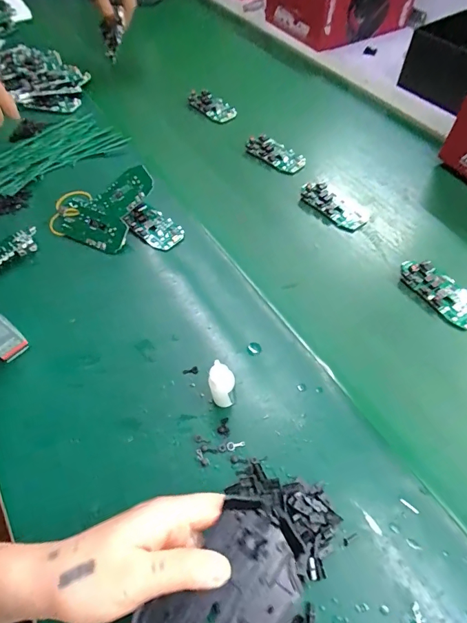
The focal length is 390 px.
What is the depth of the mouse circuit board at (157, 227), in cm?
47.8
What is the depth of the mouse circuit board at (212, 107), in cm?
64.6
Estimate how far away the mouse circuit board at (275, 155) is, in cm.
57.0
